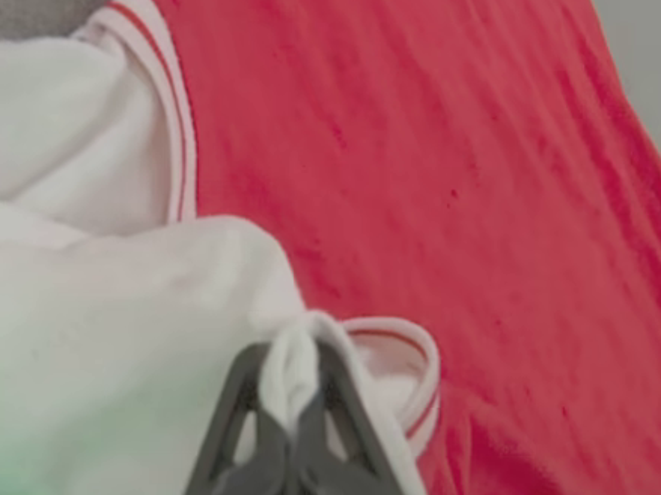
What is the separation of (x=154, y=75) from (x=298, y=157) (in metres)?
0.050

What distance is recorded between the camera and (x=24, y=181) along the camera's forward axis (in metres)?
0.140

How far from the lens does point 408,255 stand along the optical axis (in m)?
0.222

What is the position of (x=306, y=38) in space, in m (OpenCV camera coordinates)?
(-0.007, -0.060, 0.214)

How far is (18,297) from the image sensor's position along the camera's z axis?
118mm

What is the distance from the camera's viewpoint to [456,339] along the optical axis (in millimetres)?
228

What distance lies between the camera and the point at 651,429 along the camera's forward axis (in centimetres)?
29.8

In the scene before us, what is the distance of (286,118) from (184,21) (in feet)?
0.122

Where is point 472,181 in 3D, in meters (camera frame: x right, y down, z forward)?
(0.048, -0.022, 0.259)

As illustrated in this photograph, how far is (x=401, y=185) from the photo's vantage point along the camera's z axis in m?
0.228

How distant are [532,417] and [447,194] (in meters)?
0.076

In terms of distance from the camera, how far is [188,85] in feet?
0.559

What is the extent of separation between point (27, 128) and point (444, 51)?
0.565ft

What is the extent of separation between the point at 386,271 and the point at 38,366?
0.113m

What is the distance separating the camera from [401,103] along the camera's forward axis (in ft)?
0.792

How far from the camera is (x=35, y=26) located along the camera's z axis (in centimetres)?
14.9

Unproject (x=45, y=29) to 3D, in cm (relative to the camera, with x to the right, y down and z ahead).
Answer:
(-5.8, -4.5, 15.0)
